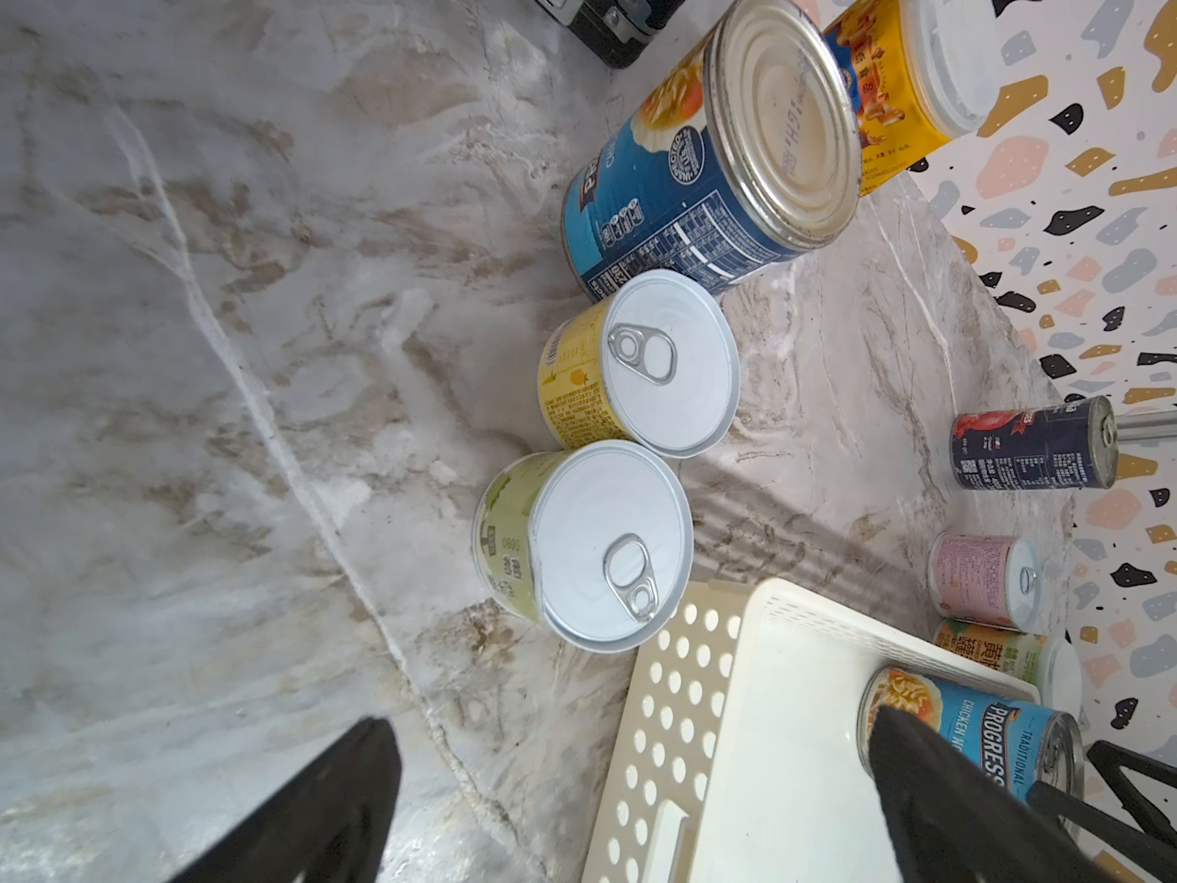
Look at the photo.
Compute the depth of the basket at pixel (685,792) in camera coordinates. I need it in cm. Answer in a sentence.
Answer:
From the lens, the basket at pixel (685,792) is about 19.5 cm away.
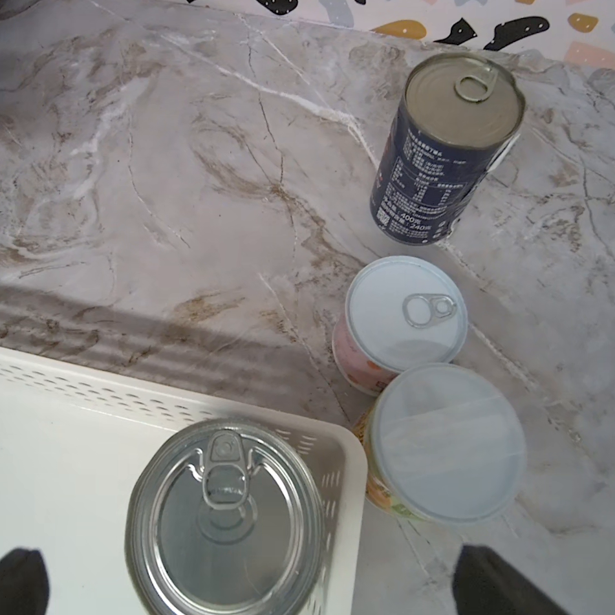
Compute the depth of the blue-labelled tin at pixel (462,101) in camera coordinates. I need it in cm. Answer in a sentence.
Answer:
From the lens, the blue-labelled tin at pixel (462,101) is about 27.3 cm away.
